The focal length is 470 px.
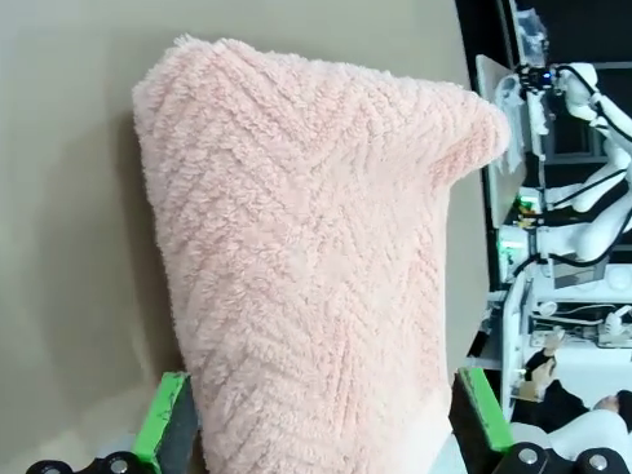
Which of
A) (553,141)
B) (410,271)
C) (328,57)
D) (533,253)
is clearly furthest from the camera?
(553,141)

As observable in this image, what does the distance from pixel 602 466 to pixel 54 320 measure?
16.0cm

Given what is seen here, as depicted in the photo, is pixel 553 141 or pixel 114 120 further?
pixel 553 141

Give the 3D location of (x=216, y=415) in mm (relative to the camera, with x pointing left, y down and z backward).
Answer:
(34, 60, -148)

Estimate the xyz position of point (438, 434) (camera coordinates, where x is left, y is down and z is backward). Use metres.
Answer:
(-0.084, 0.135, -0.293)

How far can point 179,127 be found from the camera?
13.1 centimetres

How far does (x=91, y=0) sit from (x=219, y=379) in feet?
0.468

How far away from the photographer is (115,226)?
0.157m

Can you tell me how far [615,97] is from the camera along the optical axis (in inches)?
136.97

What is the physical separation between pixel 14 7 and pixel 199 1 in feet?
0.307

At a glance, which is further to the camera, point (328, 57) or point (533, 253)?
point (533, 253)

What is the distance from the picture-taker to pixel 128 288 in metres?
0.161

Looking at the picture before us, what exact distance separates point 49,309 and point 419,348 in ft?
0.676

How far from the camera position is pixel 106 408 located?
0.484ft

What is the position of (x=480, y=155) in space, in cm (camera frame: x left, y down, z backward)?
(-8.7, -4.4, -23.6)

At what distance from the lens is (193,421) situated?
0.133 metres

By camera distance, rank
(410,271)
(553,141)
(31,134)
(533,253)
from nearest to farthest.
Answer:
(31,134) → (410,271) → (533,253) → (553,141)

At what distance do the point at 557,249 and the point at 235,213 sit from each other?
5.715 feet

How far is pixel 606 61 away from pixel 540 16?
72.8 centimetres

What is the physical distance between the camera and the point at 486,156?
0.781 feet

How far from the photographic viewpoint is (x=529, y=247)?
1.654 m

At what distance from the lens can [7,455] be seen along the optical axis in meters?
0.111

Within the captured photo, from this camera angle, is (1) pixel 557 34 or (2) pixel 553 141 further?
(2) pixel 553 141
